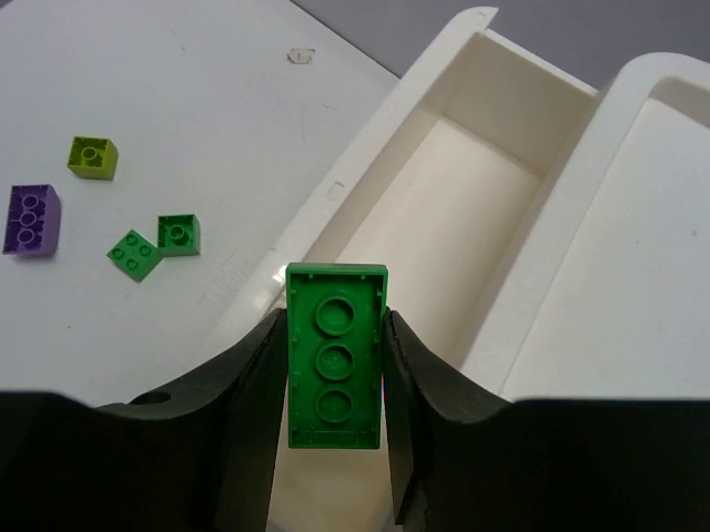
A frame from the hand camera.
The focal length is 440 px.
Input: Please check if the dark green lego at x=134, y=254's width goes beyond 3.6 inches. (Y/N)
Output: N
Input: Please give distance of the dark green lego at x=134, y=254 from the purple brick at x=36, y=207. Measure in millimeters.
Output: I'd say 97 millimeters.
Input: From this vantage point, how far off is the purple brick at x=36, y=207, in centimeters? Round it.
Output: It's 38 centimeters away.
